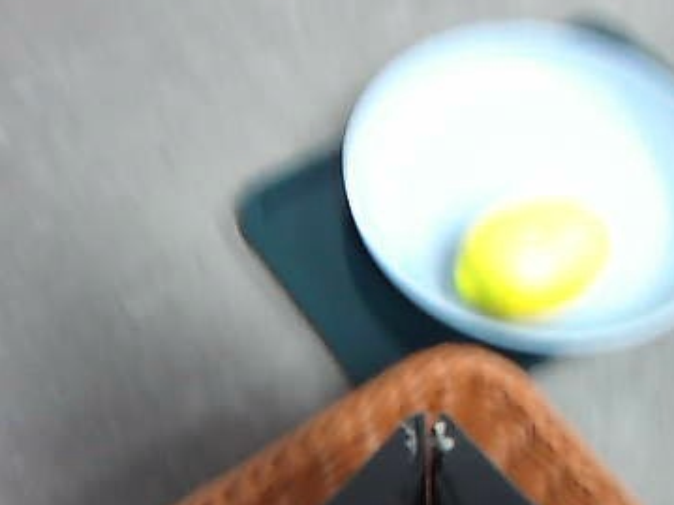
The width across the lemon works out to 2.8 inches.
Of the plate and the lemon, the one nearer the lens is the lemon.
